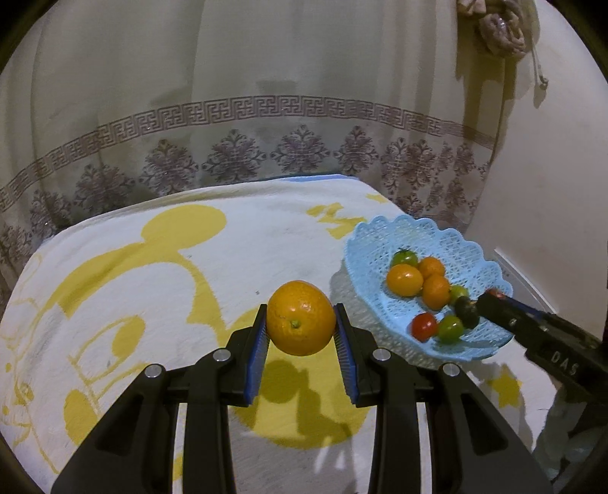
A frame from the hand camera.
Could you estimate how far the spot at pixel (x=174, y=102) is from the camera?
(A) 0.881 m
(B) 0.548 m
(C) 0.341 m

C

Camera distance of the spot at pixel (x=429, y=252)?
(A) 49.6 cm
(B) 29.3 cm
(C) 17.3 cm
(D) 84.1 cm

B

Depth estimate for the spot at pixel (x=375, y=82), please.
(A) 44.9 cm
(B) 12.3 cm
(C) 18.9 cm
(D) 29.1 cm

A

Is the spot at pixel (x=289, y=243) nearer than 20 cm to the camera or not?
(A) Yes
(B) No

B

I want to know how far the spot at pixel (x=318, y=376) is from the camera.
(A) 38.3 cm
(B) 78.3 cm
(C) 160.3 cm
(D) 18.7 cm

D

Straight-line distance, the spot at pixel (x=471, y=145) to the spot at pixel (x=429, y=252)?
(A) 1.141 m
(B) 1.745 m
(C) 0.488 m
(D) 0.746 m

D

